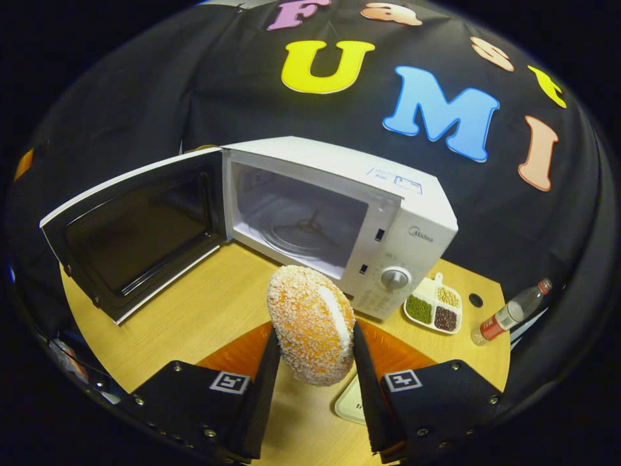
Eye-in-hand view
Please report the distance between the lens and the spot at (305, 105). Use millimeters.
Roughly 553 millimeters

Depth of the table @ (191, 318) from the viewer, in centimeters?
Roughly 28.7 centimeters

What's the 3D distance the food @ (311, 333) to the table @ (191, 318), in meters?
Roughly 0.293 meters

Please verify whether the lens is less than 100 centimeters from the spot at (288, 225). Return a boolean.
True

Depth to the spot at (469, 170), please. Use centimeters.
Roughly 45.9 centimeters

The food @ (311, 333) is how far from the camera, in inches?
Roughly 4.3 inches

